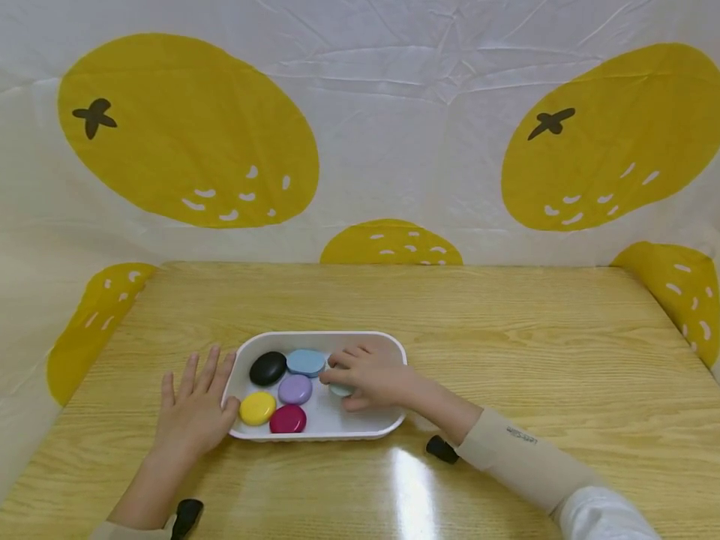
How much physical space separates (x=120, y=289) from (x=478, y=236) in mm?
633

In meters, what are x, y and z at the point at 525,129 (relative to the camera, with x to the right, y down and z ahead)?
(0.238, -0.224, 0.478)

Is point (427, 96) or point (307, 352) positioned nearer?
point (427, 96)

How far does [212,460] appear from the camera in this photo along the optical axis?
0.475 m

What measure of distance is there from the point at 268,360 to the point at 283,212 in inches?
11.09

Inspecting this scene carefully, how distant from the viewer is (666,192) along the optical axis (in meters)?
0.573

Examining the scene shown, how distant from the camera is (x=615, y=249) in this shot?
0.684m

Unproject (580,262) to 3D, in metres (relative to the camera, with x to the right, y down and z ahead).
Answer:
(0.480, -0.018, 0.716)

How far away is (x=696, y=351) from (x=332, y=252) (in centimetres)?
69.4

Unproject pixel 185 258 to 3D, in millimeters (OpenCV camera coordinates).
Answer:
(-349, -26, 735)

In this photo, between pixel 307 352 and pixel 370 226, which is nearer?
pixel 307 352

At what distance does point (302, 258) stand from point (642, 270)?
705 millimetres

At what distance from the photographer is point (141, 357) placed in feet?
1.923

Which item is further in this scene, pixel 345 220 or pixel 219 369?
pixel 345 220

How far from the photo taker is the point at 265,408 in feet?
1.654

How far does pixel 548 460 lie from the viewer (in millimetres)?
348

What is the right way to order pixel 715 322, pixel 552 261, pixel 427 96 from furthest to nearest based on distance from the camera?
pixel 552 261, pixel 715 322, pixel 427 96

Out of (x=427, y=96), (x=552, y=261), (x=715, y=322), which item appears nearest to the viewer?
(x=427, y=96)

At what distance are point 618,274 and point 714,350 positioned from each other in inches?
9.04

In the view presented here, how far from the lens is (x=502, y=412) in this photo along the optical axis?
503 millimetres

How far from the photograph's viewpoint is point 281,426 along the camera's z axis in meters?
0.485

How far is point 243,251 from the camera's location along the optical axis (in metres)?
0.721

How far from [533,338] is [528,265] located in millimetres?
203
